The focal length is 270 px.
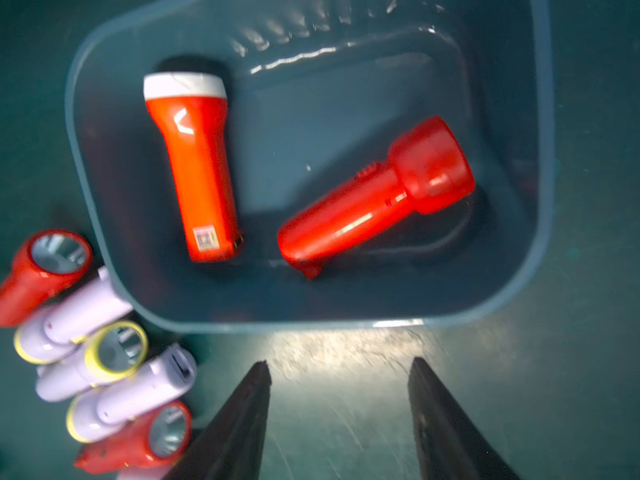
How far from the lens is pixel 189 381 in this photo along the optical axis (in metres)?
0.245

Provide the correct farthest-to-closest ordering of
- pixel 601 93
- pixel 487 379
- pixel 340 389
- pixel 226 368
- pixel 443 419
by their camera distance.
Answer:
pixel 226 368
pixel 340 389
pixel 487 379
pixel 601 93
pixel 443 419

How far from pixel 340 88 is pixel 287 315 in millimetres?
142

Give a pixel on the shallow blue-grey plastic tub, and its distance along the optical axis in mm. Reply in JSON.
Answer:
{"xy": [89, 187], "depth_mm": 163}

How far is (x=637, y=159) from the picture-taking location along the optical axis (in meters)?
0.149

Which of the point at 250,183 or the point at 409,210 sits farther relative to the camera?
the point at 250,183

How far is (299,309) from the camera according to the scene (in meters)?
0.154

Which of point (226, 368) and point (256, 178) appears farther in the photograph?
point (226, 368)

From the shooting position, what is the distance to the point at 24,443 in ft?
1.216

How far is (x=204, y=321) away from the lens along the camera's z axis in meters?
0.158

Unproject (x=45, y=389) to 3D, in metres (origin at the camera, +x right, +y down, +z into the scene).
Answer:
(-0.264, 0.134, 0.272)

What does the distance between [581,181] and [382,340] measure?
16.4cm

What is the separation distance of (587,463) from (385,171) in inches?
9.89

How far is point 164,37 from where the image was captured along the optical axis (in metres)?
0.154

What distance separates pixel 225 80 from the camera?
194mm

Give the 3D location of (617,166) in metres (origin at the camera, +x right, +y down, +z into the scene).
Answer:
(0.177, -0.041, 0.152)

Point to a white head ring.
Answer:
(185, 85)

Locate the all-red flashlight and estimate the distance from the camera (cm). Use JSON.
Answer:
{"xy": [375, 204], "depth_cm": 15.8}

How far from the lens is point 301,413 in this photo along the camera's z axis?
249mm

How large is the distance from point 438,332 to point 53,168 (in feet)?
1.200
